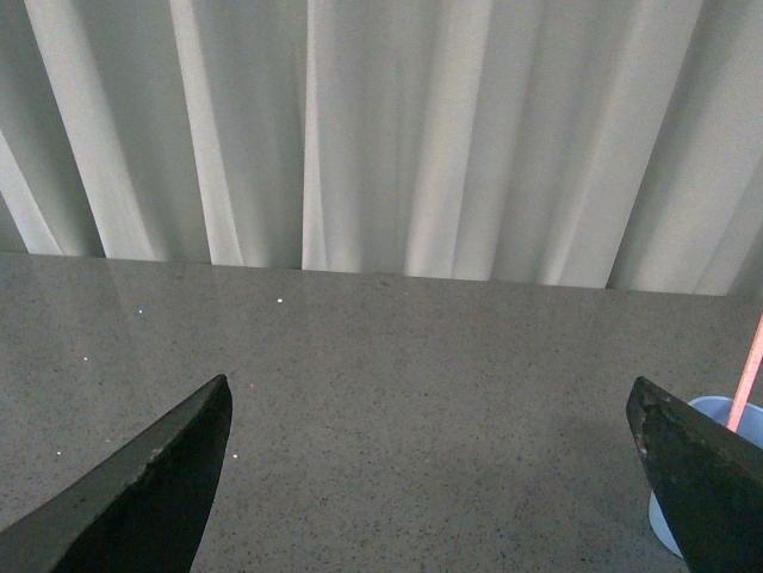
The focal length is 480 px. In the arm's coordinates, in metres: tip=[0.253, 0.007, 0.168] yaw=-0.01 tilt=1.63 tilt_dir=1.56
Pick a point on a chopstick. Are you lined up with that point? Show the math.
Chopstick: pixel (748, 380)
Spot straight below the gripper: below the image
Gap right in the image ≈ 0.226 m
Gap up in the image ≈ 0.158 m
Image right, in the arm's axes = (cos(yaw), sin(yaw)) = (cos(-0.01), sin(-0.01)) = (1.000, -0.010)
Image up, in the arm's axes = (-sin(yaw), cos(yaw)) = (0.010, 1.000)
Move = gap right · image right + gap up · image up = 0.226 · (1.000, -0.010) + 0.158 · (0.010, 1.000) = (0.228, 0.156) m
New position = tip + move = (0.253, 0.007) + (0.228, 0.156) = (0.481, 0.163) m
Distance to move = √(0.228² + 0.156²) = 0.276 m
Lined up (within 0.02 m)? 0.276 ≥ 0.02, so no
